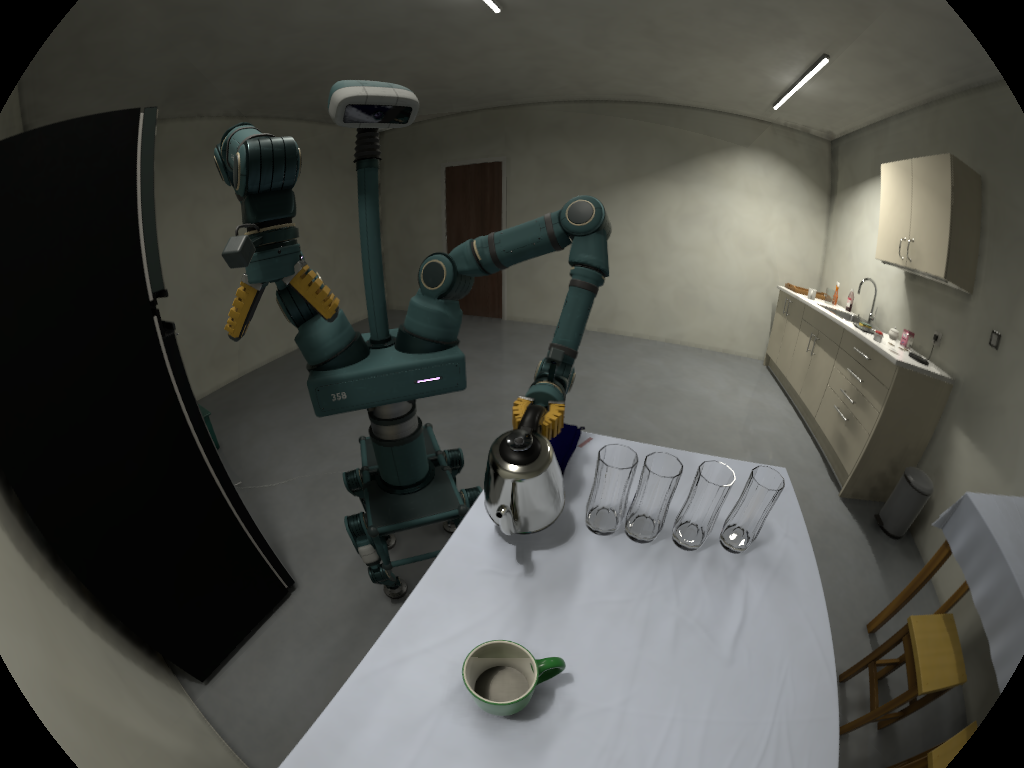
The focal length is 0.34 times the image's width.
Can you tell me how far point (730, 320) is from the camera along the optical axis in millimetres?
3327

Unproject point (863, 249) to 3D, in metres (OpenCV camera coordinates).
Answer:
(3.119, -1.193, 1.794)

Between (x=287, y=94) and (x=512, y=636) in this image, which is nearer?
(x=512, y=636)

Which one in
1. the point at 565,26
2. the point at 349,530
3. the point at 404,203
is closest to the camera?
the point at 349,530

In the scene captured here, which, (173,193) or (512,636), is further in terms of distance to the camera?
(173,193)

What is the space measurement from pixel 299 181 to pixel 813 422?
5.511 m

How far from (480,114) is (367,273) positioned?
3905mm

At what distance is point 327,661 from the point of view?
823 mm

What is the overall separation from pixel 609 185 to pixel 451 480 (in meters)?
3.495

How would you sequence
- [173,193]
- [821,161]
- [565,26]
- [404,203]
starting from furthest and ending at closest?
[404,203]
[821,161]
[173,193]
[565,26]

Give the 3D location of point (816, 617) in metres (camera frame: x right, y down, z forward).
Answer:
(0.501, 0.384, 0.322)

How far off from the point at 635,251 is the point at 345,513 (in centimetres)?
357.2

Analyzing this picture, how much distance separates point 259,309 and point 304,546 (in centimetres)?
286.2

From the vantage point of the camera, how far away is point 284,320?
10.877 ft

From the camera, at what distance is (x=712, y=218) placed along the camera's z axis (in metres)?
2.961

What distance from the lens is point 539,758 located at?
0.759 ft

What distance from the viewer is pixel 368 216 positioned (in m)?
0.713

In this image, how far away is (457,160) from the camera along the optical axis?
3.679 meters

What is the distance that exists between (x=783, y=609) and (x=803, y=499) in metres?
1.677

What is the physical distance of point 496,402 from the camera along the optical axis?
8.185 feet

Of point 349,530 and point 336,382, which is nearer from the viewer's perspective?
point 336,382

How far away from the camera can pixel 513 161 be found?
11.389 ft

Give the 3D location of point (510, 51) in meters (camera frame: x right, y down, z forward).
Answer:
(-0.012, -2.579, 1.836)
